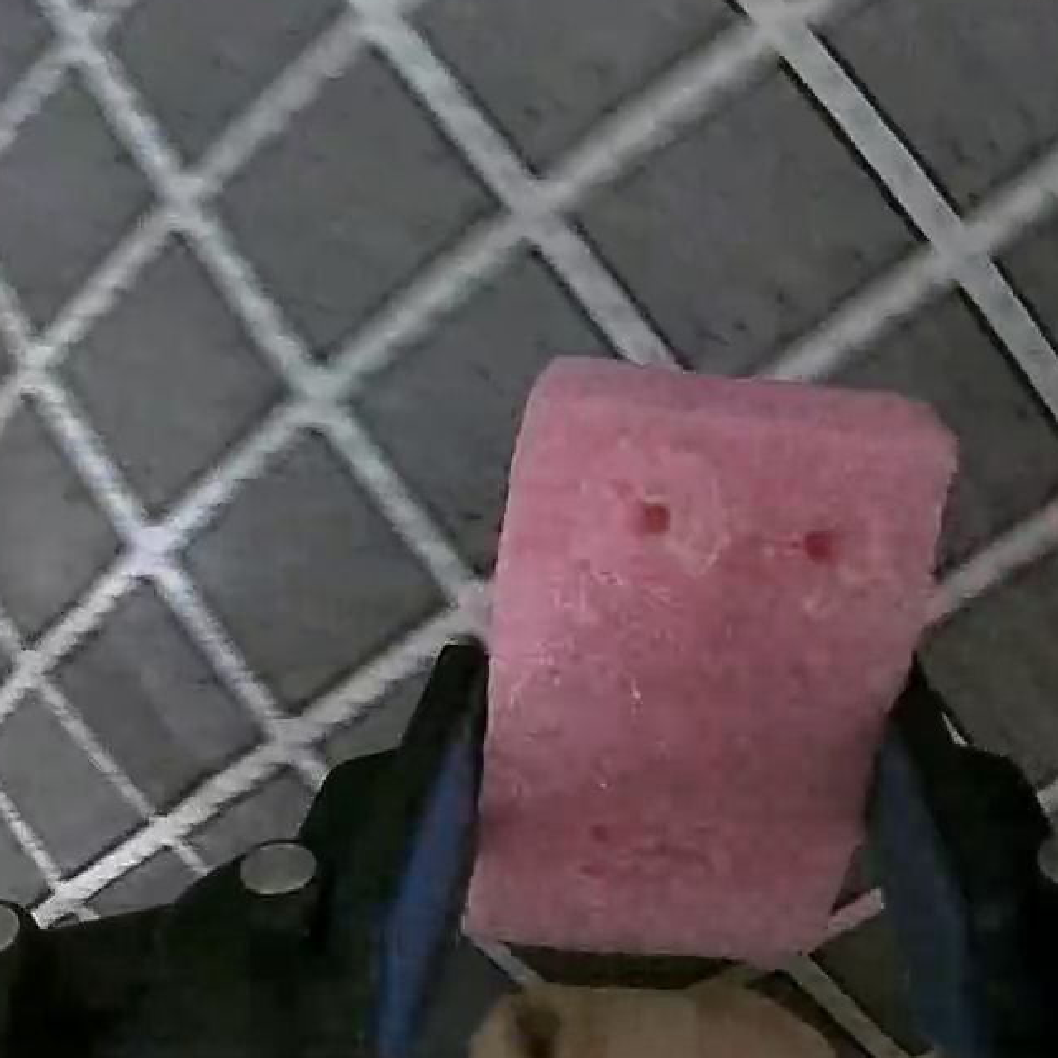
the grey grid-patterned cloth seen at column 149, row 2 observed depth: 13.6 centimetres
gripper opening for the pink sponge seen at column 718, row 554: 4.0 centimetres
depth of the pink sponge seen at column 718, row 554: 9.3 centimetres
